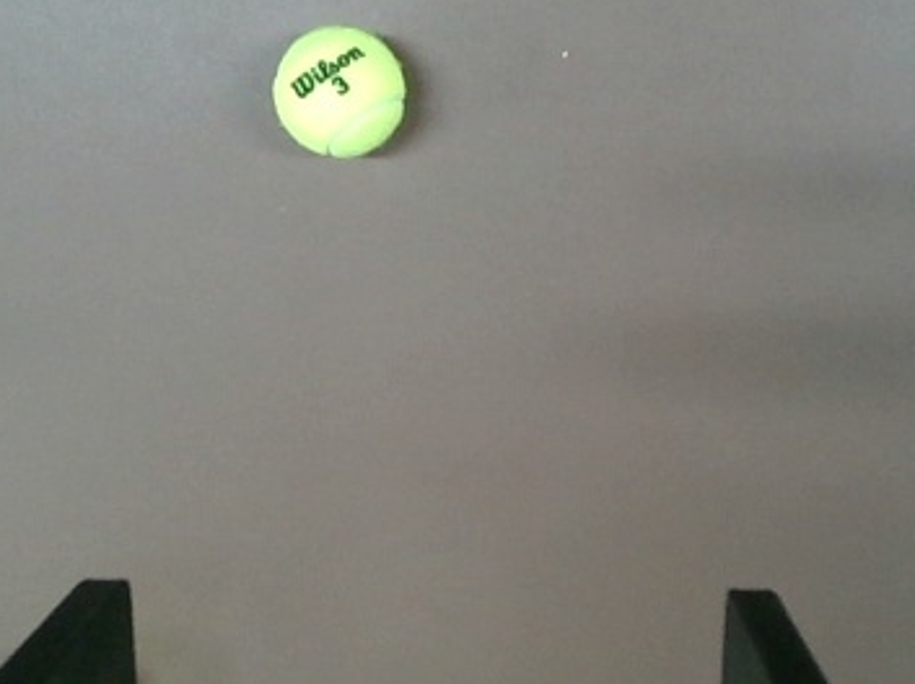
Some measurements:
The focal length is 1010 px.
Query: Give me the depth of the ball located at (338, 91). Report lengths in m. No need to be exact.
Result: approx. 0.51 metres
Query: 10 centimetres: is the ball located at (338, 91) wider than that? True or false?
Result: false
